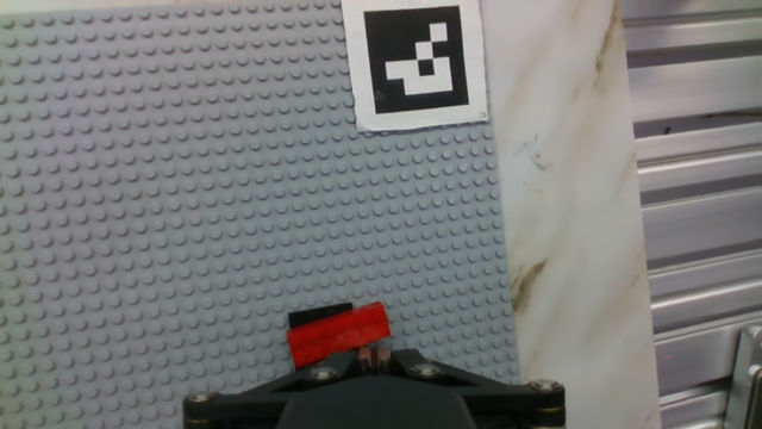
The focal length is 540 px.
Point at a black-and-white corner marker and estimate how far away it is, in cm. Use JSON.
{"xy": [413, 45], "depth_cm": 27.3}
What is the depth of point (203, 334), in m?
0.26
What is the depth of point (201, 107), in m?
0.25
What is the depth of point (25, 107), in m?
0.24
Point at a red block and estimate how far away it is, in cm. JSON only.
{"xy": [355, 328], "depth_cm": 26.1}
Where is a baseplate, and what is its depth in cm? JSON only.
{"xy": [210, 213], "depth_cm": 25.6}
